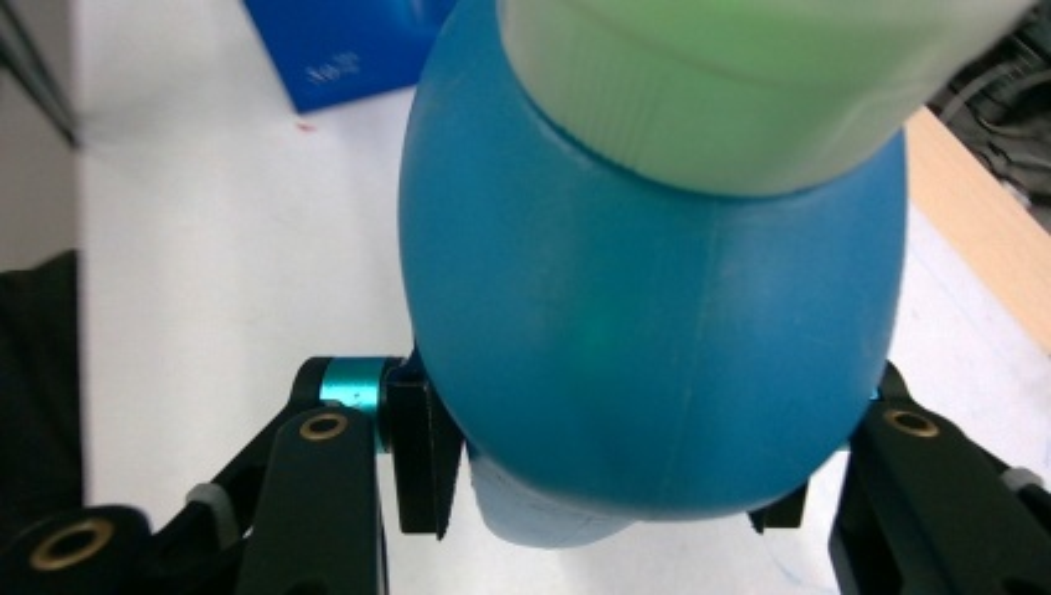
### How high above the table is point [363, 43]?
approximately 4.5 centimeters

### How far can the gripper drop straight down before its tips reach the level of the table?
approximately 18.0 centimeters

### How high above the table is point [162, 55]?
approximately 0.0 centimeters

